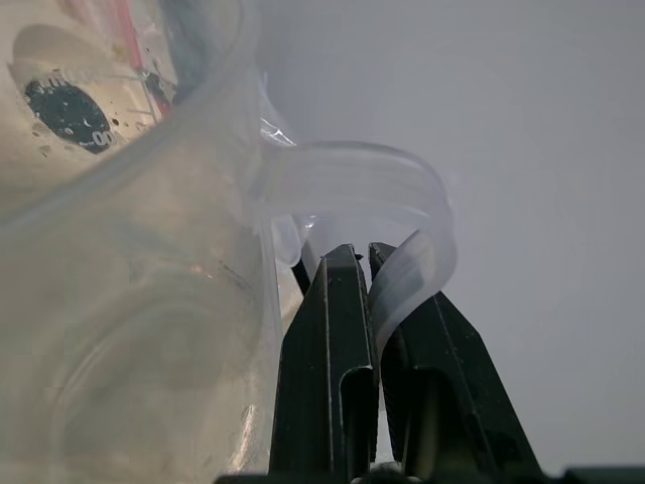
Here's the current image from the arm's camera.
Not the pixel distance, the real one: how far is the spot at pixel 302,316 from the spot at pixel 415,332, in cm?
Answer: roughly 2 cm
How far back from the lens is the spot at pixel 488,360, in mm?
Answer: roughly 62 mm
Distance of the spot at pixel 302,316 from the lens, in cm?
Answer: roughly 7 cm
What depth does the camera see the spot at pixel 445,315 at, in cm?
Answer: roughly 7 cm
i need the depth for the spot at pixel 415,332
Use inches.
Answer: roughly 3 in
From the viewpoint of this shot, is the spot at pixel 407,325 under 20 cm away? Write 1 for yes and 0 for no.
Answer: 1
